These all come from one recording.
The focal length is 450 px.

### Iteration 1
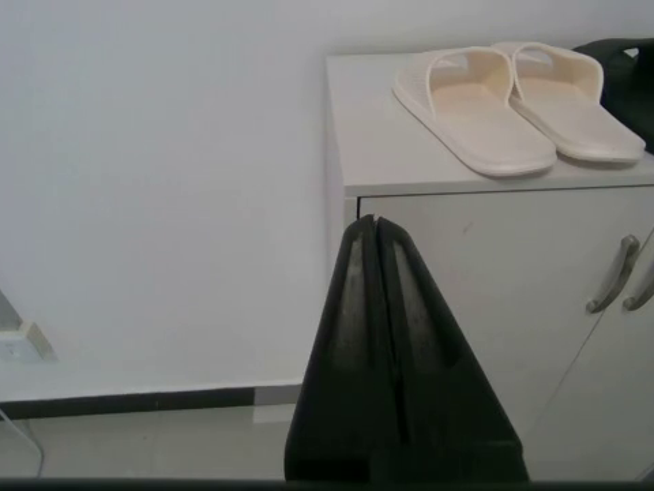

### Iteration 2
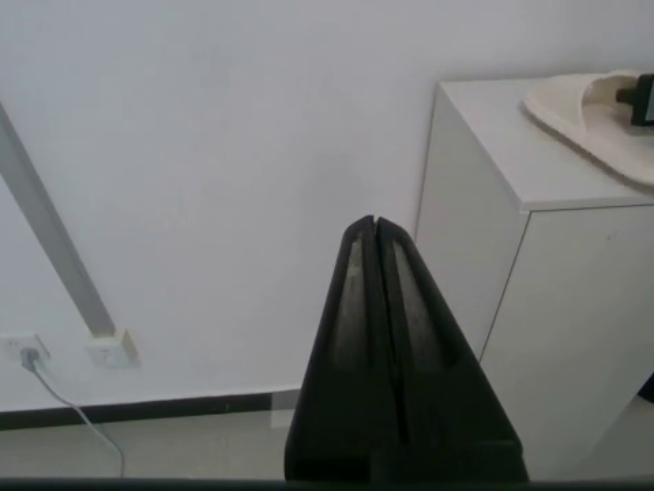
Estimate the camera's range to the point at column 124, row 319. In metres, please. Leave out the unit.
0.734

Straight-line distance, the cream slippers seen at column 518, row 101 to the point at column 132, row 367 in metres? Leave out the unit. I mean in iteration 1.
0.750

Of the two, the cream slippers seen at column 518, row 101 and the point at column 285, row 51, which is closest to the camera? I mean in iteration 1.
cream slippers seen at column 518, row 101

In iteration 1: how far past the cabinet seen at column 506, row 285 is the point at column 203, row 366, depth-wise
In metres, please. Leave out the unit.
0.462

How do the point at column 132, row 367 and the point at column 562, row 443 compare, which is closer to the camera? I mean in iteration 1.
point at column 562, row 443

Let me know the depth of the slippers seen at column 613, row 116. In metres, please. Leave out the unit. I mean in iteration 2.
0.402

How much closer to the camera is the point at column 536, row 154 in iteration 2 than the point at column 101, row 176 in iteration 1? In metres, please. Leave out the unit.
0.174

